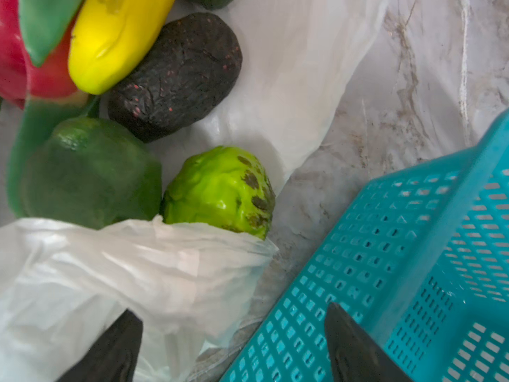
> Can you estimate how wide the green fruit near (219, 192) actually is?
42 mm.
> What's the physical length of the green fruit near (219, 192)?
59 mm.
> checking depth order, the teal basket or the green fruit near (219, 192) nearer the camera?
The green fruit.
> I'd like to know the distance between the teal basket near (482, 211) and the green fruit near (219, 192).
211 mm.
